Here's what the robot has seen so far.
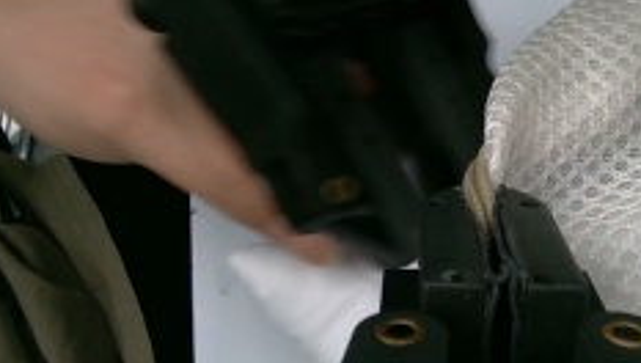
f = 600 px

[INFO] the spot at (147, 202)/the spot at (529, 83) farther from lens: the spot at (147, 202)
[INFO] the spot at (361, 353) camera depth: 66 millimetres
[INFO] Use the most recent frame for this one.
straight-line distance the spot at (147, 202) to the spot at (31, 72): 246 millimetres
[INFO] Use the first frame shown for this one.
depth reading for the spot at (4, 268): 369 millimetres
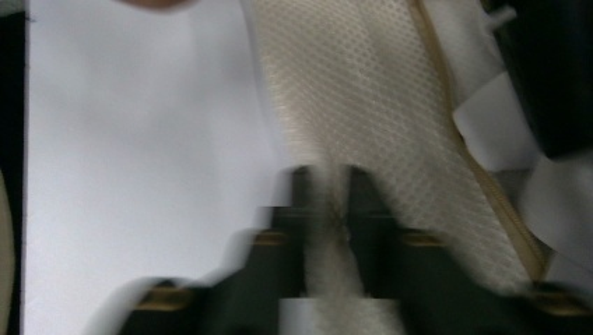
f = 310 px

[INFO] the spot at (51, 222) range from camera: 111 millimetres
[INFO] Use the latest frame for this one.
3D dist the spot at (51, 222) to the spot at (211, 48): 94 millimetres
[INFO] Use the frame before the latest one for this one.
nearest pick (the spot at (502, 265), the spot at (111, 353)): the spot at (502, 265)
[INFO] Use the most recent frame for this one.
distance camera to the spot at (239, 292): 53 millimetres
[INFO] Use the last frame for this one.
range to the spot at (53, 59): 135 millimetres
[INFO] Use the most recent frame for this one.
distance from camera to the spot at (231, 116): 123 millimetres
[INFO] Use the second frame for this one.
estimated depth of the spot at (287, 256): 64 millimetres
